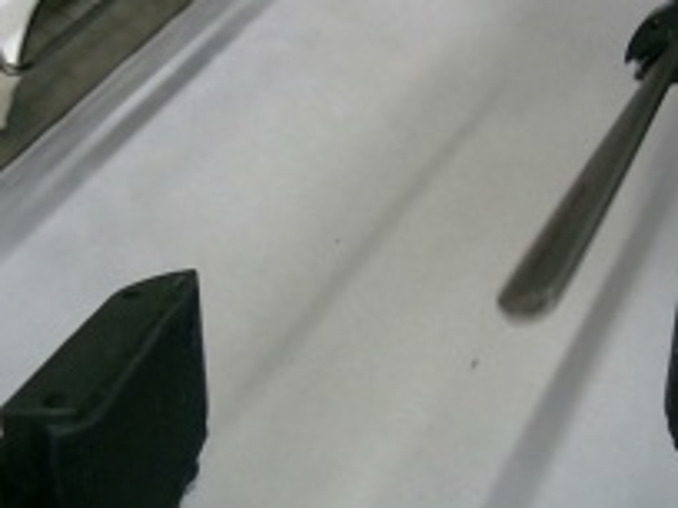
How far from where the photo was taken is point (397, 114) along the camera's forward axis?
27.0 cm

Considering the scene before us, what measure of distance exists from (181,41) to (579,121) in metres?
0.155

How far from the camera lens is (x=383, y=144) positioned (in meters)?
0.263

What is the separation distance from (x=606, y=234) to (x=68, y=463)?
222 mm

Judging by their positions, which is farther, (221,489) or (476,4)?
(476,4)

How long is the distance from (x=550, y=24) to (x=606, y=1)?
3.2 cm

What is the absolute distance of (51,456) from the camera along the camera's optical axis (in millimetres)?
67

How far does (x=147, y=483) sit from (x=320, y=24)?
237mm

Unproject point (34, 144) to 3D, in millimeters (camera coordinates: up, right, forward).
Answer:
(37, -103, 252)

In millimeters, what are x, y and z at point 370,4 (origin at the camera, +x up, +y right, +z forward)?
(101, 13, 294)

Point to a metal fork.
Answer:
(609, 167)

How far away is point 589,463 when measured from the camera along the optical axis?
0.701 ft

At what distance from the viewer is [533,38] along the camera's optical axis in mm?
293

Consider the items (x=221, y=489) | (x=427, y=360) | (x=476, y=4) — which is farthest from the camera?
(x=476, y=4)

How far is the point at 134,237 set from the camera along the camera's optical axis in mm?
239

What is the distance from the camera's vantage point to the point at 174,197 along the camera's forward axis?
24.7 centimetres

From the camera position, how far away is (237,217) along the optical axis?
24.5 centimetres

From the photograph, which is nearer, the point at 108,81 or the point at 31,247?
the point at 31,247
